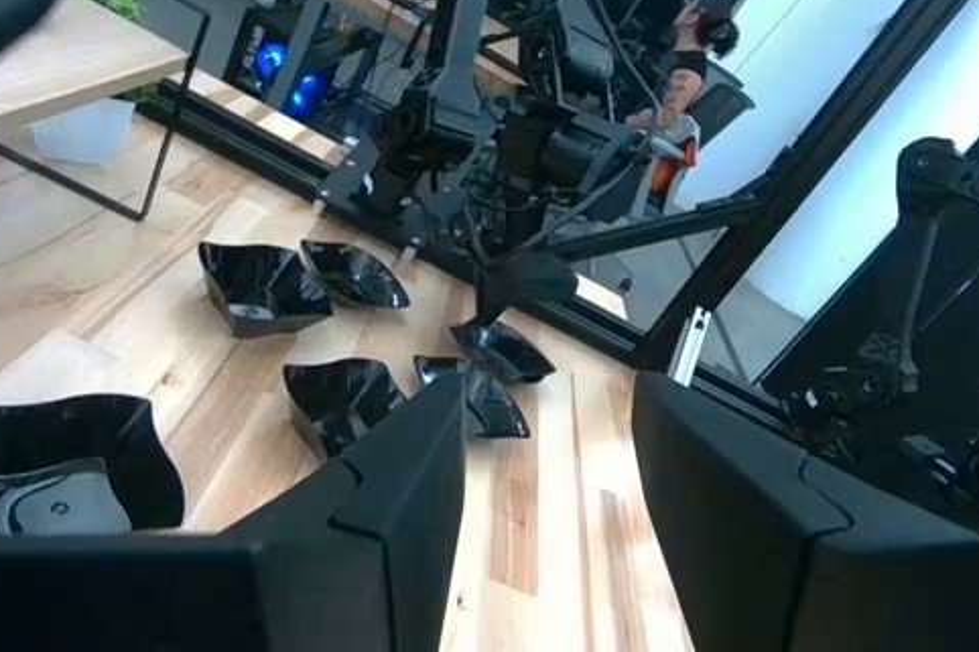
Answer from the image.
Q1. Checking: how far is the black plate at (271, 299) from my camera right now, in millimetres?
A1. around 526 millimetres

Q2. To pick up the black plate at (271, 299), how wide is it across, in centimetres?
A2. around 8.4 centimetres

